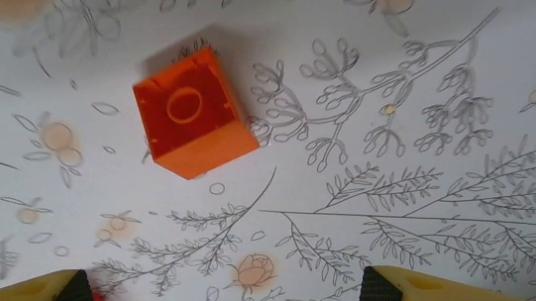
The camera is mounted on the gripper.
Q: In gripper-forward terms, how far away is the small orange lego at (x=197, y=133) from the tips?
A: Around 45 millimetres forward.
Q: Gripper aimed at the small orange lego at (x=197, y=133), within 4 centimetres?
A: Yes.
